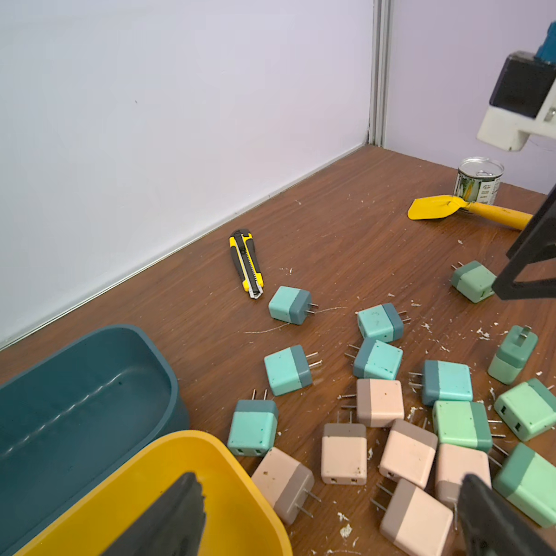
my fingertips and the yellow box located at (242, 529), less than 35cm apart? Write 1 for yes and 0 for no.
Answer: 1
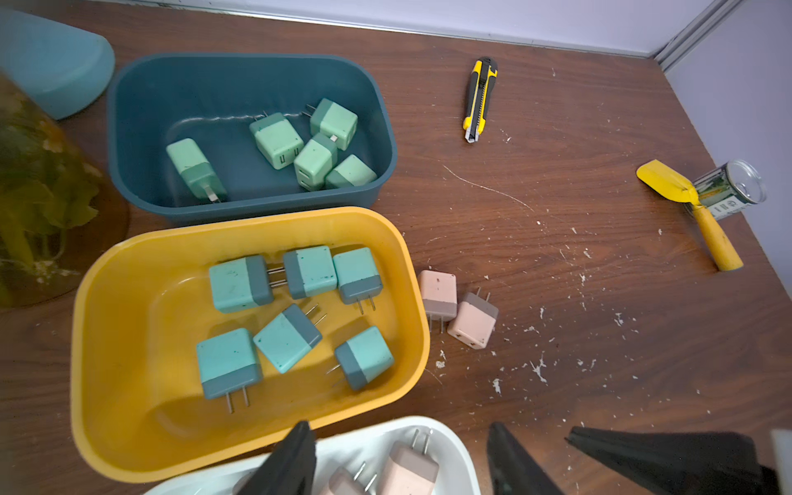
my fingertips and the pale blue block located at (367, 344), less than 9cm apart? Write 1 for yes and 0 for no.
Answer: 0
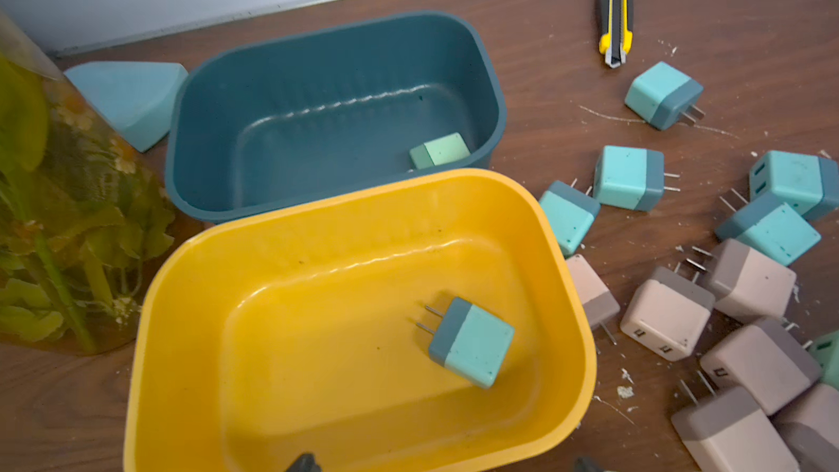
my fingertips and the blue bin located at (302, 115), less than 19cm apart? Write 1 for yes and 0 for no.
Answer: 0
